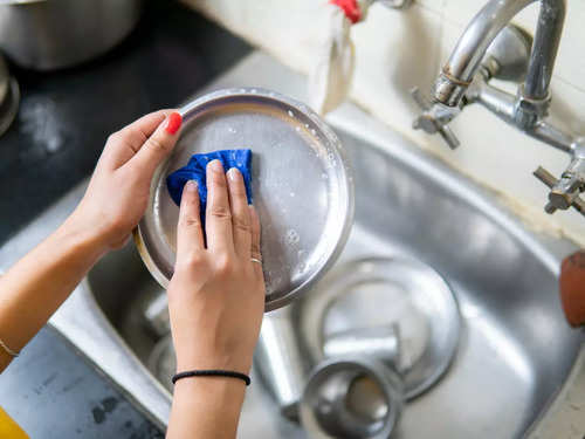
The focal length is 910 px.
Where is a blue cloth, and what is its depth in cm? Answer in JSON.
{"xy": [200, 173], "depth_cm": 82.8}
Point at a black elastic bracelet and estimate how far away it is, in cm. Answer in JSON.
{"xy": [212, 375], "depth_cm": 71.6}
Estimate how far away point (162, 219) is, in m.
0.84
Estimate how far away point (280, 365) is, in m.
1.01
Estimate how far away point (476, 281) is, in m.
1.08
